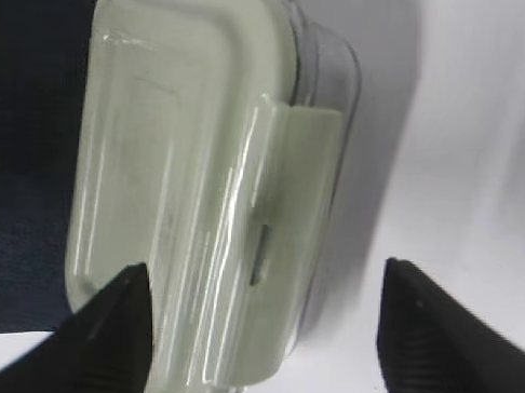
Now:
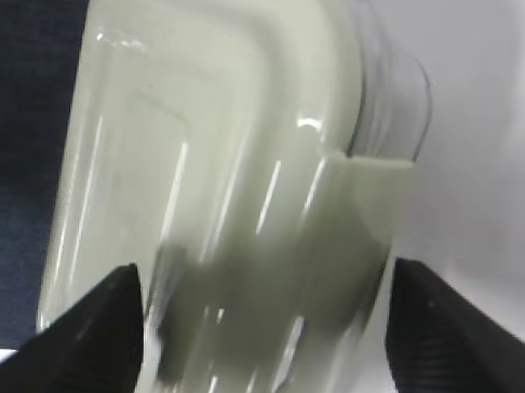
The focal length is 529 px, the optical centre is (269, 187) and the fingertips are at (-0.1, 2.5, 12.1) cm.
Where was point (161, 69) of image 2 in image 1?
[154, 58]
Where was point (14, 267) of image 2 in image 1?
[35, 248]
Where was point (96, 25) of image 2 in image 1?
[102, 29]
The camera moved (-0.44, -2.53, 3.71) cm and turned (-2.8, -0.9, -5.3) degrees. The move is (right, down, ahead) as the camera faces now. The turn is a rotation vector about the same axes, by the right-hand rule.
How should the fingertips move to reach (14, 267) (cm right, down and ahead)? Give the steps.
In image 1: (35, 248)
Lens distortion: small
With the camera's turn undone = (35, 248) rotated by (2.8, 0.9, 5.3) degrees = (42, 200)
Shift in y = 200 − 267 = -67 px
Pixels from centre = 200 − 187 = 13 px
Depth = (focal length × move down − pixels from centre × move ahead) ÷ shift = (529 × (-2.53) − 13 × 3.71) ÷ (-67) = (-1338.37 − 48.23) ÷ (-67) = -1386.6 ÷ (-67) = 20.7 cm
Right of the camera = (x − centre x) × depth ÷ focal length = (14 − 269) × 20.7 ÷ 529 = -10.0 cm
Down from the camera = (y − centre y) × depth ÷ focal length = (267 − 187) × 20.7 ÷ 529 = 3.1 cm
From the fingertips = (right, down, depth) − fingertips = (-10.0, 3.1, 20.7) − (-0.1, 2.5, 12.1) = (-9.9, 0.6, 8.6) cm
Between the fingers? no
